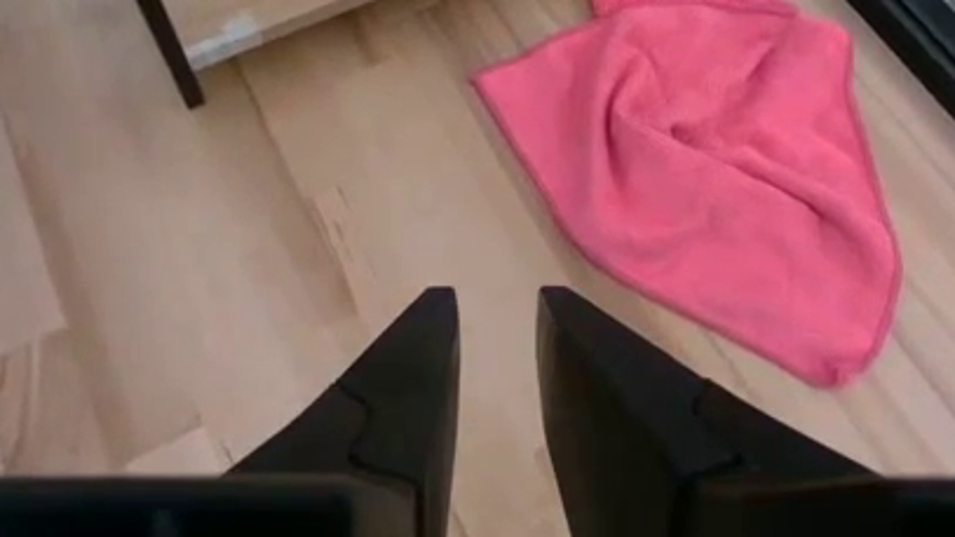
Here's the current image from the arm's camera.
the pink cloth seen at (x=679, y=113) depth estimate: 44 centimetres
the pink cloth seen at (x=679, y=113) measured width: 24 centimetres
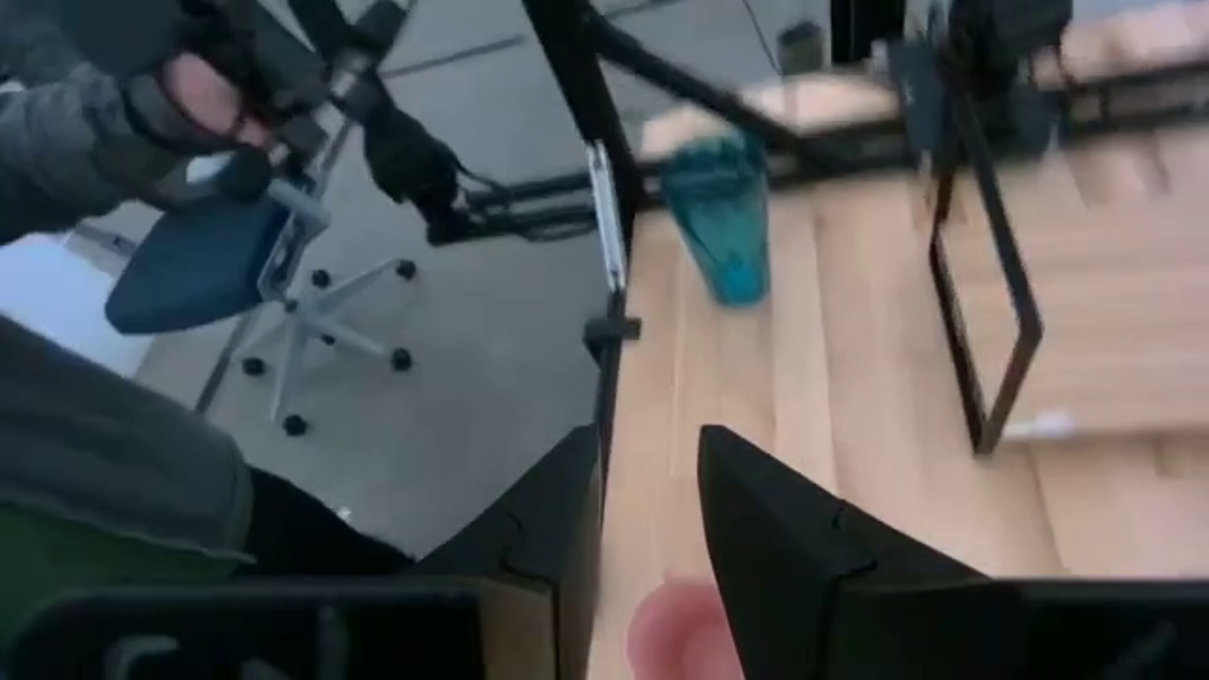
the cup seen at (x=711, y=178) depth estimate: 50 centimetres
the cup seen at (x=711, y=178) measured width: 8 centimetres
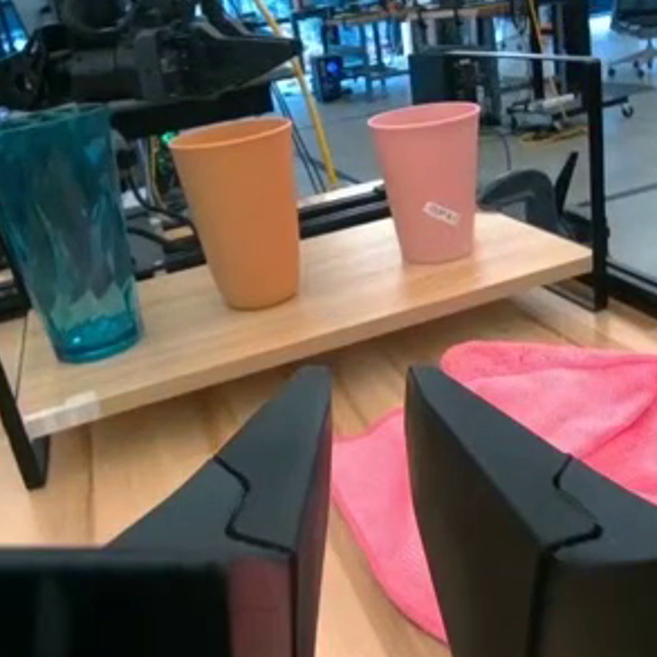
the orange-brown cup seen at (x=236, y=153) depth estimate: 47 centimetres
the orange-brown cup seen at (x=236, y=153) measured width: 7 centimetres
